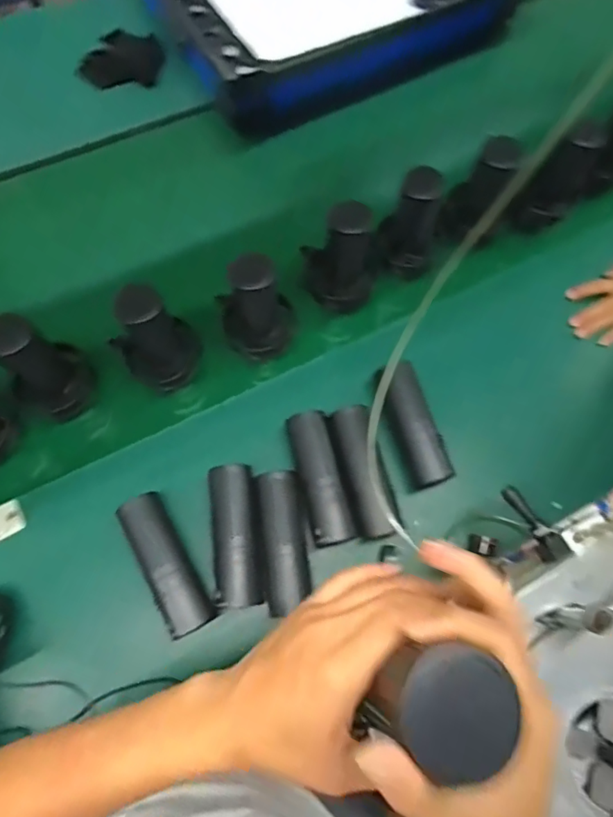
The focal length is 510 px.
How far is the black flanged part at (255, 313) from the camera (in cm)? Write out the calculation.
Edges: (256, 253), (256, 360)
Real size ≈ 13.5 cm
Apparent size = 360 − 253 = 107 px
Distance from the camera = focal length × real size ÷ apparent size = 510 × 13.5 ÷ 107 = 64.3 cm
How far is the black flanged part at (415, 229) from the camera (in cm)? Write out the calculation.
Edges: (421, 165), (399, 276)
Real size ≈ 15.6 cm
Apparent size = √((421 − 399)² + (276 − 165)²) = 113 px
Distance from the camera = focal length × real size ÷ apparent size = 510 × 15.6 ÷ 113 = 70.4 cm
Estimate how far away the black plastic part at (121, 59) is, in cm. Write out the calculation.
Edges: (81, 59), (165, 59)
Real size ≈ 14.5 cm
Apparent size = 165 − 81 = 84 px
Distance from the camera = focal length × real size ÷ apparent size = 510 × 14.5 ÷ 84 = 88.0 cm
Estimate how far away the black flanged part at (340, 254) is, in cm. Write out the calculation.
Edges: (343, 201), (342, 314)
Real size ≈ 15.0 cm
Apparent size = √((343 − 342)² + (314 − 201)²) = 113 px
Distance from the camera = focal length × real size ÷ apparent size = 510 × 15.0 ÷ 113 = 67.7 cm
